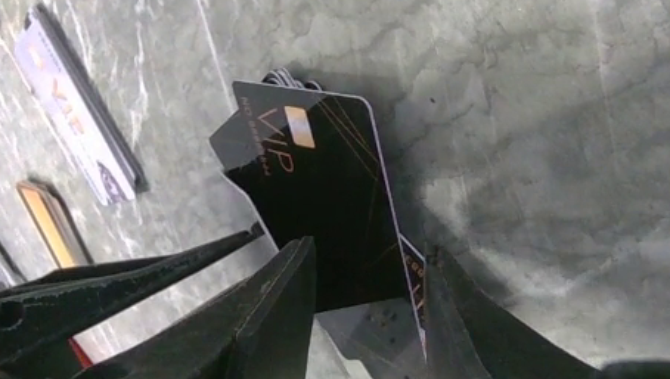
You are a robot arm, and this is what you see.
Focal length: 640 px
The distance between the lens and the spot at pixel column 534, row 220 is 0.134 meters.
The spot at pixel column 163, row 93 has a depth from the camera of 0.237 meters.
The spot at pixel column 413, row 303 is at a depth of 0.169 meters.
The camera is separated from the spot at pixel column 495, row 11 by 0.116 meters.
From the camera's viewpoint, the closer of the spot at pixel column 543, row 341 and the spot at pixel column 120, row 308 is the spot at pixel column 543, row 341.
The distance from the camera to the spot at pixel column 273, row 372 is 0.098 meters.
